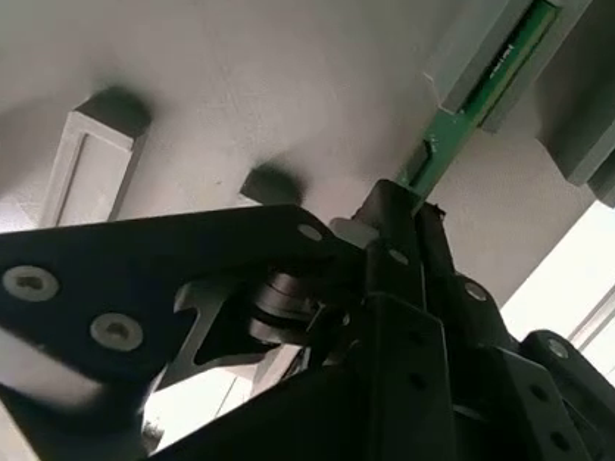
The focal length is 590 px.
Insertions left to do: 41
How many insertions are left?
There are 41 insertions left.
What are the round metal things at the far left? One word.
screws
Estimate the camera's range to the grey holder at x=481, y=22. In millimetres, please.
130
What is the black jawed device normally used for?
gripping and holding objects
Which lies at the greater depth: the surface at x=515, y=305 or the surface at x=602, y=430?
surface at x=515, y=305
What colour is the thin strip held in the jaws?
The thin strip is green.
